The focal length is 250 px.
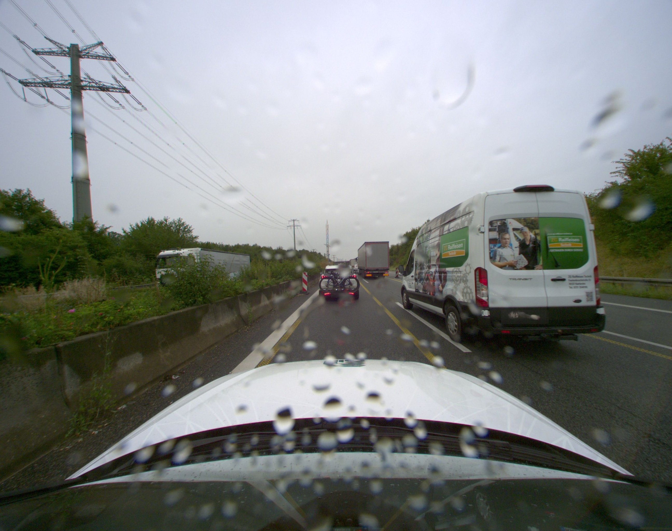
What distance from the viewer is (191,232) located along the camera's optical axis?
38.1 m

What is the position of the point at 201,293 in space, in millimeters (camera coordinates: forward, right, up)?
(5007, -2775, -571)

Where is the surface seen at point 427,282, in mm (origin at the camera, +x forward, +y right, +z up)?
(6378, 2206, -468)

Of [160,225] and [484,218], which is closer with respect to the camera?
[484,218]

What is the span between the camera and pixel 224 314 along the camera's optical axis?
5628 millimetres

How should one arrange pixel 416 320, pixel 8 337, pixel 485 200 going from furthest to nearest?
pixel 416 320, pixel 485 200, pixel 8 337

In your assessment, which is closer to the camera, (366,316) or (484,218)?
(484,218)

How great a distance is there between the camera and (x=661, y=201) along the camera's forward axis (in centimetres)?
1650

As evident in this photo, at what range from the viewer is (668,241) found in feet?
50.5

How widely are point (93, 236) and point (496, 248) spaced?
44.4 m

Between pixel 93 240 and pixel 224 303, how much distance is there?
37.6 m

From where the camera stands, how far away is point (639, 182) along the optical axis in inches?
739

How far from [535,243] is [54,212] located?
44.7 m

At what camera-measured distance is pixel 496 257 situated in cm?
379

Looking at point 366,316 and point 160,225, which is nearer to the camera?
point 366,316

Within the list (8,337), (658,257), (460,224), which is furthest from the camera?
(658,257)

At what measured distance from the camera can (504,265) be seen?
12.4 ft

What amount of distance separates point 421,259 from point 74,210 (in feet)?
318

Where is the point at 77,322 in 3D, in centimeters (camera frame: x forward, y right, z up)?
(289, -303, -66)

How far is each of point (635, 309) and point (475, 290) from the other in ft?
25.5

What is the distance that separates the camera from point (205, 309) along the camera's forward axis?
4919mm

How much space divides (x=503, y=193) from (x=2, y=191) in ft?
145

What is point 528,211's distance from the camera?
12.5 feet
